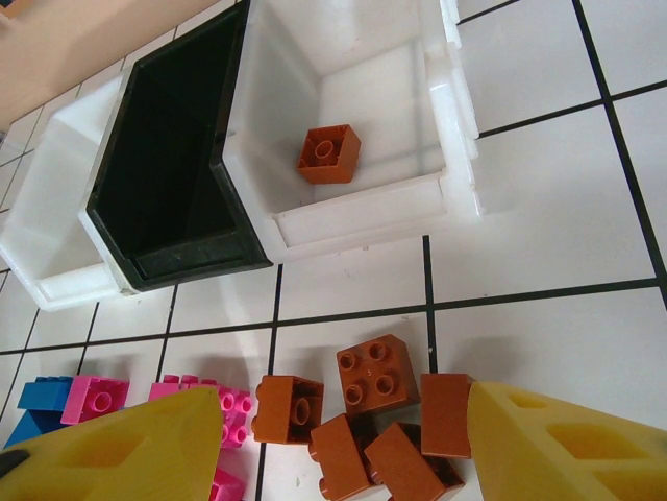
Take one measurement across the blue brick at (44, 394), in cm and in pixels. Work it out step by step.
True size ≈ 2.5 cm
Edges: (44, 410), (46, 377)
Size in the image = √((46 − 44)² + (410 − 377)²) = 33 px
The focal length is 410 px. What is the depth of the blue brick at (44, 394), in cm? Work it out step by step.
Depth = focal length × true size / size in the image = 410 × 2.5 / 33 = 31.1 cm
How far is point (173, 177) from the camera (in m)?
0.330
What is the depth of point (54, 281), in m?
0.324
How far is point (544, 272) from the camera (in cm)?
19.4
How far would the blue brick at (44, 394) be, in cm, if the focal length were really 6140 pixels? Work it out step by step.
Depth = focal length × true size / size in the image = 6140 × 2.5 / 33 = 465.2 cm
